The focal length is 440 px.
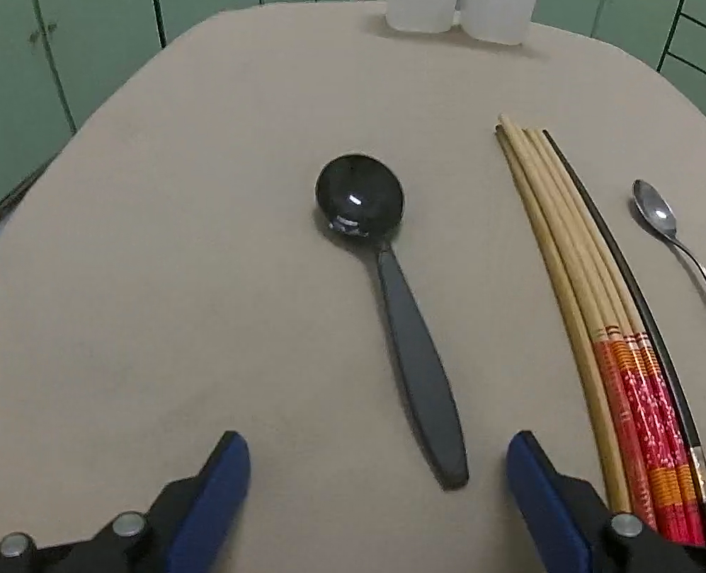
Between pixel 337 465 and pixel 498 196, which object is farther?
pixel 498 196

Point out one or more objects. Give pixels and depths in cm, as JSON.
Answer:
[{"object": "beige tablecloth", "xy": [163, 306], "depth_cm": 15.4}, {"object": "metal spoon", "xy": [654, 208], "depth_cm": 19.6}, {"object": "black plastic spoon", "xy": [401, 320], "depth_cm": 14.2}]

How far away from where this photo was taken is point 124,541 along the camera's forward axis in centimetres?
6.5

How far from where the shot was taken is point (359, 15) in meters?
0.413

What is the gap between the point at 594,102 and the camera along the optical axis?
29.3cm

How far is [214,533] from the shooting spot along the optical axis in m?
0.084

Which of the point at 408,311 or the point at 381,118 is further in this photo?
the point at 381,118

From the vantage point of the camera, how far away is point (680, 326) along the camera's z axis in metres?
0.148

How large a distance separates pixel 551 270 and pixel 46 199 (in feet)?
0.886

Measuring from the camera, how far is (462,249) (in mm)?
173

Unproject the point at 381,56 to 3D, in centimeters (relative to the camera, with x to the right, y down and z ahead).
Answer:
(2.0, -18.8, 31.9)

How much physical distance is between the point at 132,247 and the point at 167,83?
199 mm

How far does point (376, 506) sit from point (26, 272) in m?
0.191

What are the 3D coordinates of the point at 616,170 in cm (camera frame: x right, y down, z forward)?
(15.7, -7.5, 22.4)

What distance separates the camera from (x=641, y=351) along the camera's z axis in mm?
135

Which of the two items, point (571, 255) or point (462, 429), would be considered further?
point (571, 255)

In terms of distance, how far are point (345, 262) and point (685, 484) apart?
0.487 ft

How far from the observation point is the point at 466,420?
0.411 ft
